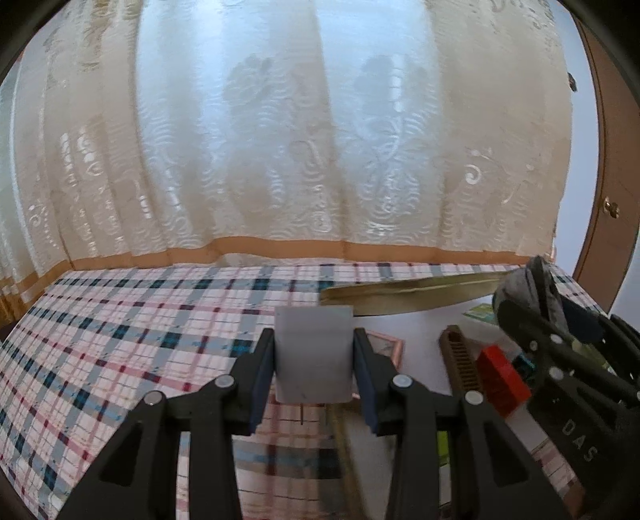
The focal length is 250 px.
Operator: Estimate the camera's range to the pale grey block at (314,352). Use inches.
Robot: Looks like 4.1 in.
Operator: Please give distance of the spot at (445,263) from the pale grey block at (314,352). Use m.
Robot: 0.339 m
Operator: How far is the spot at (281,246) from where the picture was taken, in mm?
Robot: Looks like 361 mm.
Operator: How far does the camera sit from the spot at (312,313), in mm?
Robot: Close to 109 mm.
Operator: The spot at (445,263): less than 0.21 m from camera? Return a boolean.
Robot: false
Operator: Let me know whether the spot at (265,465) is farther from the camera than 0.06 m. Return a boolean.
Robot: true
